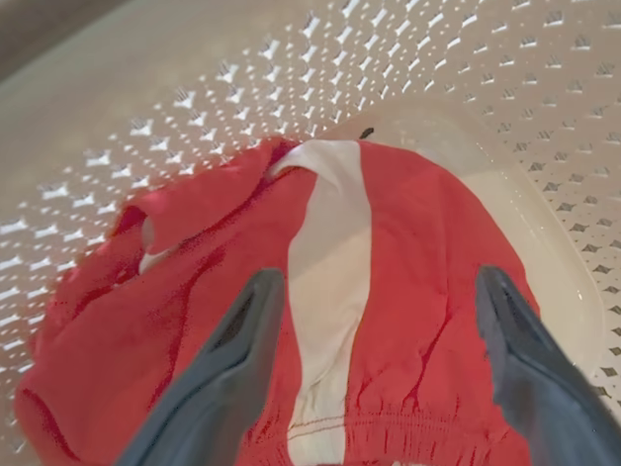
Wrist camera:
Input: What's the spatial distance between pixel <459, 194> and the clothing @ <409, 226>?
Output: Approx. 0.026 m.
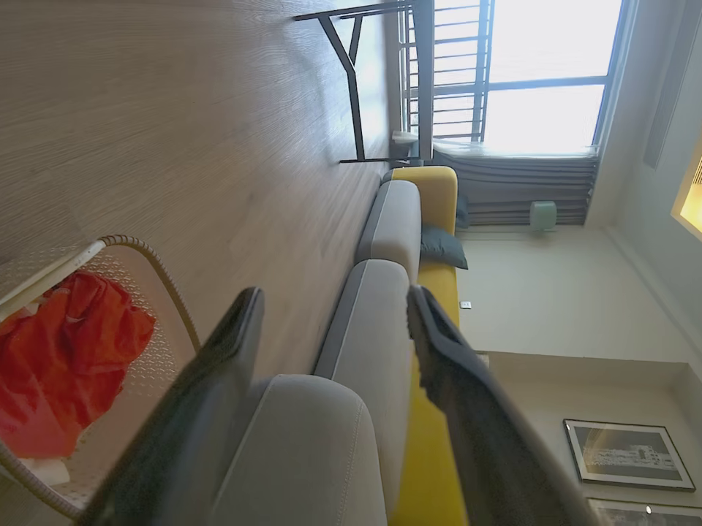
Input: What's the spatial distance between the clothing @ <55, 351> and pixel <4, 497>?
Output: Approx. 0.198 m.
